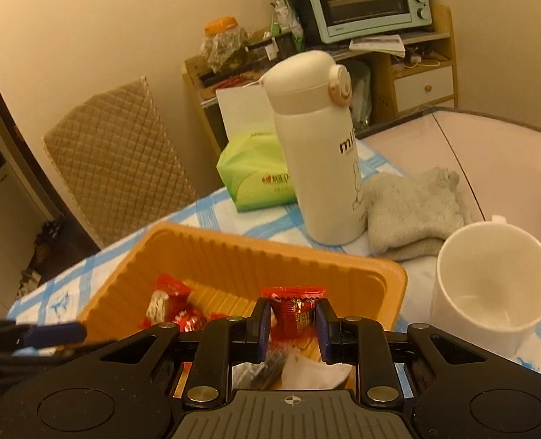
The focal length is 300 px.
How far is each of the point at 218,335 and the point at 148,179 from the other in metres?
1.026

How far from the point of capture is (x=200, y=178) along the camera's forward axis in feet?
4.297

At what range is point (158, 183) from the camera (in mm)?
1021

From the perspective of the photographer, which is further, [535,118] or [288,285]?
[535,118]

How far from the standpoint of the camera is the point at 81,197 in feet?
3.100

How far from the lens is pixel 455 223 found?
253 millimetres

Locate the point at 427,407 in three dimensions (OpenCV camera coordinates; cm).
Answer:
(3.1, 3.7, 4.7)

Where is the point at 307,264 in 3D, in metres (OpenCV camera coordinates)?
(0.027, 0.033, 0.225)

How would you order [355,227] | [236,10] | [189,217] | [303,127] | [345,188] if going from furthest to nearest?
1. [236,10]
2. [189,217]
3. [355,227]
4. [345,188]
5. [303,127]

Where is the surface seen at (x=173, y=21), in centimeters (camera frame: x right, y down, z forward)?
(-36.7, -72.7, 91.5)

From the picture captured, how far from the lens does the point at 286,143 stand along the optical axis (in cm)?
25.9

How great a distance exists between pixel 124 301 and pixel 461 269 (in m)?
0.310

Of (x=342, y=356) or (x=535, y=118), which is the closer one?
(x=342, y=356)

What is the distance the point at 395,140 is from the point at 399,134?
2.3 centimetres

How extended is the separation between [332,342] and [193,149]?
123.4cm

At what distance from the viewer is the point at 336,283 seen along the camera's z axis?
218 millimetres

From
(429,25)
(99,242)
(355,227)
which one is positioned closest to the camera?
(355,227)

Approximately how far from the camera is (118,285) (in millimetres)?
288

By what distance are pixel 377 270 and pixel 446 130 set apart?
14.01 inches

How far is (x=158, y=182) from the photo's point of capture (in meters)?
1.020

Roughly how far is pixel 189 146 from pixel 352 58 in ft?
2.356

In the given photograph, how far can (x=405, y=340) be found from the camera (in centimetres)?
8.0

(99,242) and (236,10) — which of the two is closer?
(236,10)
